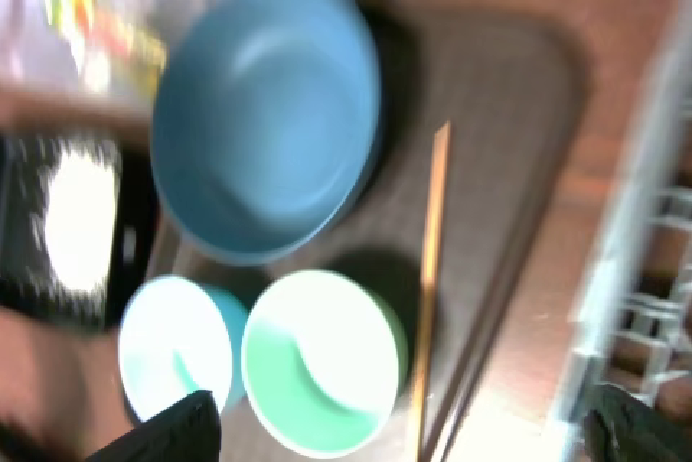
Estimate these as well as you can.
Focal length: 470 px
If the fingertips moved straight toward the stick @ column 440, row 139 and could travel 12 cm, would they fall short of it? Format: JSON
Answer:
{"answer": true}
right or left: where does the dark blue bowl @ column 264, row 130 have to go to get to the stick @ column 440, row 139? Format: JSON
Answer:
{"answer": "right"}
How do I get the dark blue bowl @ column 264, row 130 to the location of the brown tray @ column 479, row 67? Answer in camera directions: left/right, up/down, forward/back. Answer in centimeters. Use signs: + is left and down and forward. Format: JSON
Answer:
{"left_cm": -15.9, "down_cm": -2.4, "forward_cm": -6.4}
